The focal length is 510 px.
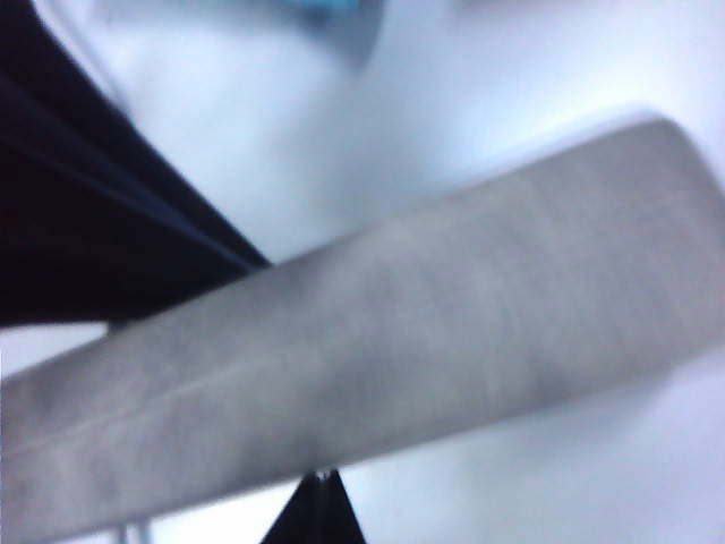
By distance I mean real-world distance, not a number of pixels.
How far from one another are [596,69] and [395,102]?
0.053 meters

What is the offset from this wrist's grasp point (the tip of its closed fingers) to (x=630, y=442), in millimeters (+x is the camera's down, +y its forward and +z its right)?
(3, 25, 70)

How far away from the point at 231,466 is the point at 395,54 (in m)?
0.123

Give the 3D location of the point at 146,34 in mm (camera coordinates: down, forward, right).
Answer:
(-85, 187, -81)

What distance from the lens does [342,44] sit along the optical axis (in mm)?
159

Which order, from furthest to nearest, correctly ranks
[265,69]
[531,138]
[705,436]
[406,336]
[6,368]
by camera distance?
[6,368] > [265,69] > [531,138] > [705,436] > [406,336]

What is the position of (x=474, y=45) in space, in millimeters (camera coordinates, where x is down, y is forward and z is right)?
(-62, 144, 29)

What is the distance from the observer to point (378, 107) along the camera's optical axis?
152 mm

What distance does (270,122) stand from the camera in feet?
0.542

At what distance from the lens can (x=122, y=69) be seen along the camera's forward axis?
0.190 meters

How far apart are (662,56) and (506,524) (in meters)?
0.121

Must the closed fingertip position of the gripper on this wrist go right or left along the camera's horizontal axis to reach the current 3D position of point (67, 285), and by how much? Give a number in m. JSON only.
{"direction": "left", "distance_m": 0.033}

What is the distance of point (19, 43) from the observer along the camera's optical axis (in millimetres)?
75

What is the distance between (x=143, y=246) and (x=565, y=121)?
106 millimetres

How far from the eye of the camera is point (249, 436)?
0.073 meters

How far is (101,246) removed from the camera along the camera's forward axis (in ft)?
0.238

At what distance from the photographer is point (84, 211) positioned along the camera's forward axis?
7.3 centimetres

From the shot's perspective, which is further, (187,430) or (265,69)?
(265,69)

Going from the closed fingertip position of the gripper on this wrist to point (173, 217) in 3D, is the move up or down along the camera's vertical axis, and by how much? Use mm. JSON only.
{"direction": "up", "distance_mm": 46}

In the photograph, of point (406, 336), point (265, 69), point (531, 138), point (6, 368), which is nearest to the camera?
point (406, 336)

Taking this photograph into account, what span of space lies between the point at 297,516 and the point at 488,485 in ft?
0.221

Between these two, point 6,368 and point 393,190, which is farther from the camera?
point 6,368

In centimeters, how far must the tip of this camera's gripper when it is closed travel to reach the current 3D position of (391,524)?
5.5

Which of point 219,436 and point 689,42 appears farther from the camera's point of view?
point 689,42

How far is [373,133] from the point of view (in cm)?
15.2

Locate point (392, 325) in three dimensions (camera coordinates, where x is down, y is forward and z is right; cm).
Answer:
(0.7, 6.8, 0.3)

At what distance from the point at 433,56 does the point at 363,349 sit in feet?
0.356
